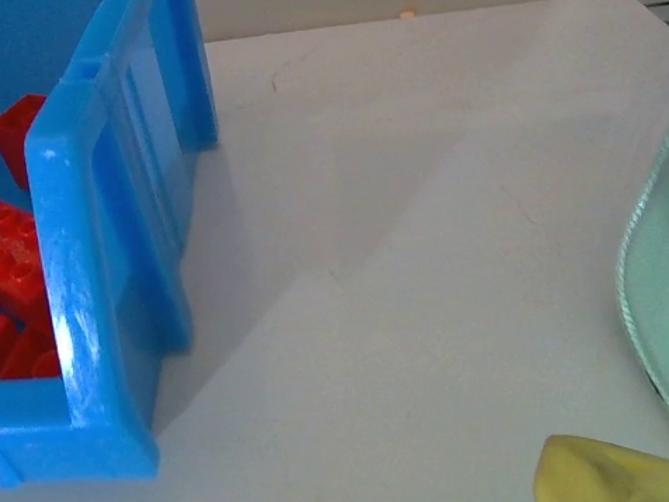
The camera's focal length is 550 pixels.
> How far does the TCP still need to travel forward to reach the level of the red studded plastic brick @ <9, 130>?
Close to 19.1 cm.
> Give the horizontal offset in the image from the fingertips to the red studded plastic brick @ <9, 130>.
It comes to 12.1 cm to the left.
